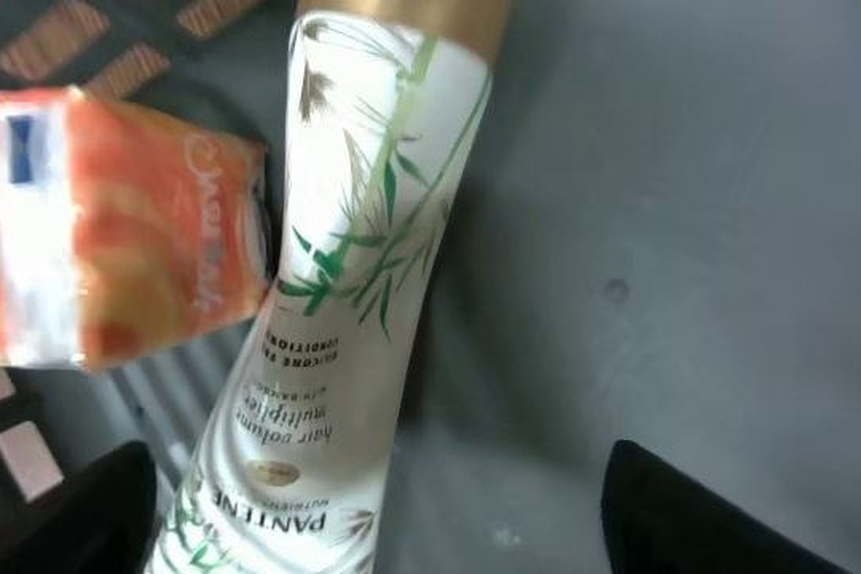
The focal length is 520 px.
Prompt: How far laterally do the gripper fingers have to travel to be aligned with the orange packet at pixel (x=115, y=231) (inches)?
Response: 1.9 inches left

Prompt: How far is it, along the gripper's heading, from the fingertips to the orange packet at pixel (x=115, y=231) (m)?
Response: 0.023 metres

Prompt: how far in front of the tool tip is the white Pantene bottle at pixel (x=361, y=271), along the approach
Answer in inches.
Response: 1.4 inches

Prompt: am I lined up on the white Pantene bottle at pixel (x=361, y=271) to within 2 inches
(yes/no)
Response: yes

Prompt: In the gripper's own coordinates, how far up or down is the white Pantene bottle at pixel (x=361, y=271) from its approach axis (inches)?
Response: 0.9 inches up

